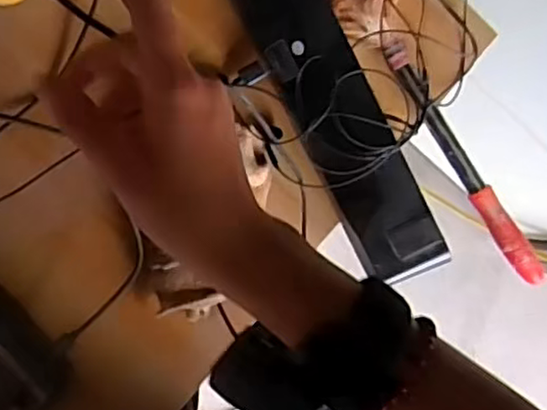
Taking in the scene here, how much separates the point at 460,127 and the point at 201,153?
860 millimetres

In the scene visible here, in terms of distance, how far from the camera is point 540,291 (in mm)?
1386

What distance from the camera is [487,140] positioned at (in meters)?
1.054

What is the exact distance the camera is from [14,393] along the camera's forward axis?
452 millimetres

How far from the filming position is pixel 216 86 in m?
0.282

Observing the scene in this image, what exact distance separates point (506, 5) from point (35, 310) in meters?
0.691

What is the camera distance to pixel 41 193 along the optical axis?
482mm

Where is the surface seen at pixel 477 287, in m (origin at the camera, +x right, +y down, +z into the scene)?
(0.406, 0.162, 1.365)

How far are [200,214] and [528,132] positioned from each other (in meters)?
0.809

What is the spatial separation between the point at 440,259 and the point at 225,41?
0.777 feet

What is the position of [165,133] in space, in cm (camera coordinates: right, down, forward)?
(-4.4, -2.9, 26.5)

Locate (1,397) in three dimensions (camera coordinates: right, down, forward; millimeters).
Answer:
(-185, 130, 448)

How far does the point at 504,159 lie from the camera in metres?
1.062

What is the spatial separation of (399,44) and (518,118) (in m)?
0.505

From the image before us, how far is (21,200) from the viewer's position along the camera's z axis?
1.566 feet

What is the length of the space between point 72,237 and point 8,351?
92mm

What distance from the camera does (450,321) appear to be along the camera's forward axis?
4.480 feet

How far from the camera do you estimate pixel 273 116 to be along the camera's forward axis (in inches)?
21.23
